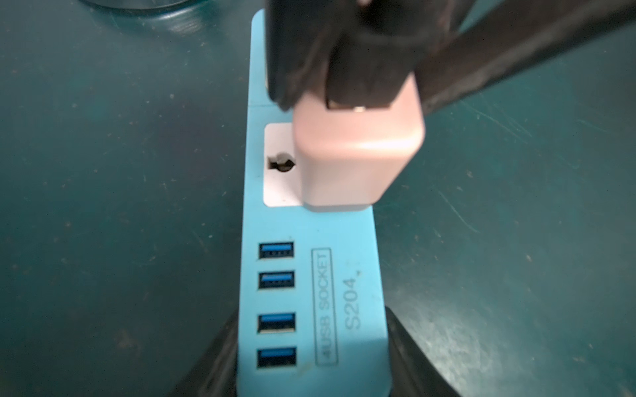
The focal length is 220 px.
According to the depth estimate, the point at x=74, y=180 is 111 millimetres from the camera.
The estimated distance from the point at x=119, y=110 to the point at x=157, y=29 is 58 millimetres.
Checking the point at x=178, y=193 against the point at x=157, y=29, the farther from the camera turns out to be the point at x=157, y=29.
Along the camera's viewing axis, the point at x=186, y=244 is 103 millimetres out.
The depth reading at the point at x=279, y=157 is 84 millimetres.
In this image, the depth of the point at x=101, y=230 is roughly 104 millimetres.
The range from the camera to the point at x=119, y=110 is 123 millimetres.
